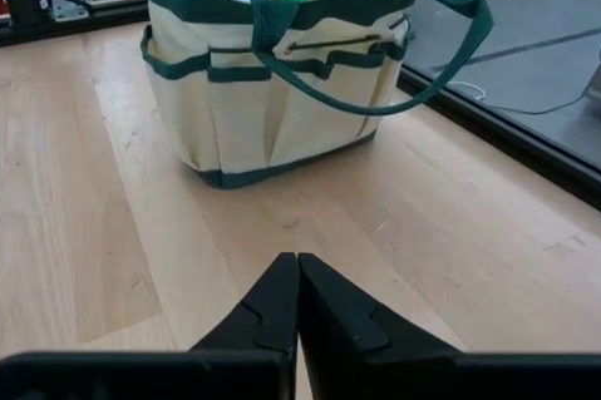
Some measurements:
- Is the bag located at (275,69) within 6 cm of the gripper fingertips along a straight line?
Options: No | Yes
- No
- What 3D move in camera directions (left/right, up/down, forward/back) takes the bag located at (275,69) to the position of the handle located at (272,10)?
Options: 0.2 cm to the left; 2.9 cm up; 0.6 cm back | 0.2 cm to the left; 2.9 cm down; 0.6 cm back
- 0.2 cm to the left; 2.9 cm up; 0.6 cm back
